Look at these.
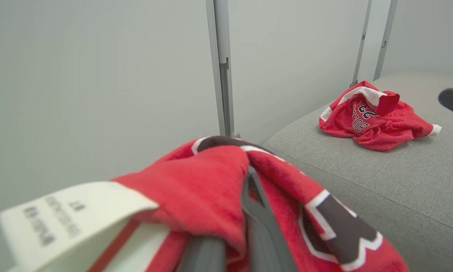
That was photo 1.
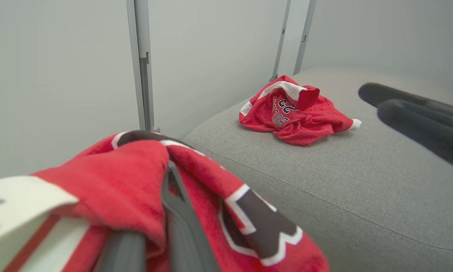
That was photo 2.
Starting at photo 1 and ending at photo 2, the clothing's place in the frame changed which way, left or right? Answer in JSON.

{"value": "left"}

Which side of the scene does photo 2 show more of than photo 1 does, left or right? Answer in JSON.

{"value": "right"}

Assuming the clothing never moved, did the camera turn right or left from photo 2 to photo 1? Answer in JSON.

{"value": "left"}

